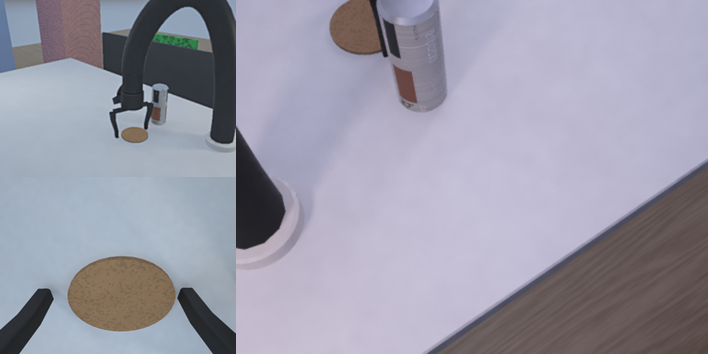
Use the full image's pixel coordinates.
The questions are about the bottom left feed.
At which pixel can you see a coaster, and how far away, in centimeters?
(121, 294), 10.2 centimeters

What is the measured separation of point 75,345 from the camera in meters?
0.160

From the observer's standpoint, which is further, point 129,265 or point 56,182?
point 129,265

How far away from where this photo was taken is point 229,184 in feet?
0.208

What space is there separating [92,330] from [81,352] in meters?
0.060

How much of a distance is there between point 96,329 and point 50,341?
64 mm

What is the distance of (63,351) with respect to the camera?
170 mm

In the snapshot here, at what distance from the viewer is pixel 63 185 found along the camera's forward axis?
64mm

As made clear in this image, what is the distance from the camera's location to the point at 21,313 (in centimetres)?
8.0

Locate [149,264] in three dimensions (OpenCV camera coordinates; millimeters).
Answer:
(20, -1, 86)

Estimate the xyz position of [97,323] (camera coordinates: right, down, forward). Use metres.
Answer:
(-0.020, 0.056, 0.125)

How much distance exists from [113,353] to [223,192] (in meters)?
0.195

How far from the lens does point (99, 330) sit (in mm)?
140

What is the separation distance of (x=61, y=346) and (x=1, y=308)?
0.273ft

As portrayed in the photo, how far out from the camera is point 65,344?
0.159 m

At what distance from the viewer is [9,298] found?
111 mm
